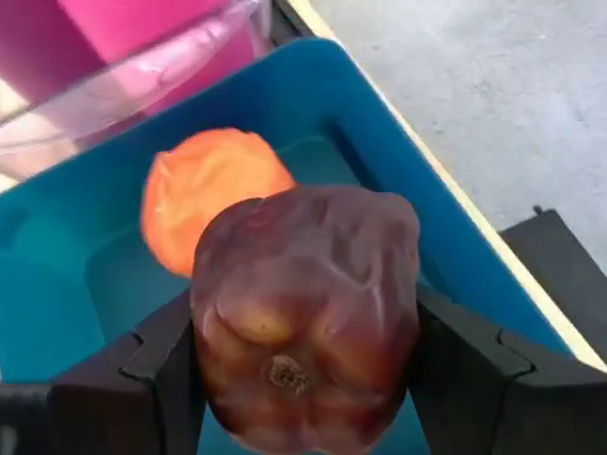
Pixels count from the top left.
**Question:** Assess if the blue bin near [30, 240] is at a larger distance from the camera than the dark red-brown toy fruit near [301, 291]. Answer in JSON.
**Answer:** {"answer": true}

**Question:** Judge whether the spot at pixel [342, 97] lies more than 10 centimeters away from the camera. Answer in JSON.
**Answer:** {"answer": true}

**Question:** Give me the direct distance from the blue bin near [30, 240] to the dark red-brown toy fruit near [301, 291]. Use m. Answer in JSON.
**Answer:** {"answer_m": 0.182}

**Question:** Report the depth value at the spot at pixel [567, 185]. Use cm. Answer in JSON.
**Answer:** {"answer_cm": 110.0}

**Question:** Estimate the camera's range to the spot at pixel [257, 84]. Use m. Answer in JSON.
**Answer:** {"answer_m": 0.196}

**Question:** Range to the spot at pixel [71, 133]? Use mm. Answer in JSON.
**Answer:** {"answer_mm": 153}

